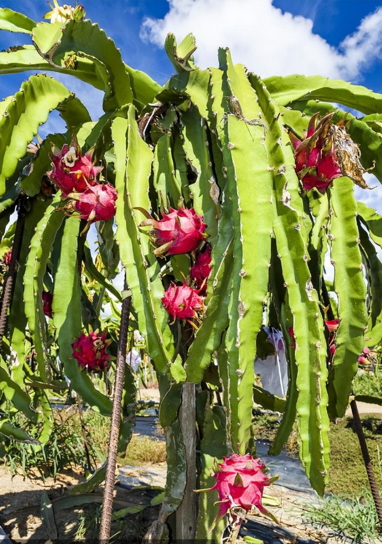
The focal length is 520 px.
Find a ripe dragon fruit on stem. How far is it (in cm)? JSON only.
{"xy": [326, 154], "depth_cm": 87.0}
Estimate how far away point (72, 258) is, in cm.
111.9
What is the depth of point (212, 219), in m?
0.902
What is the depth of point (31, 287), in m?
1.000
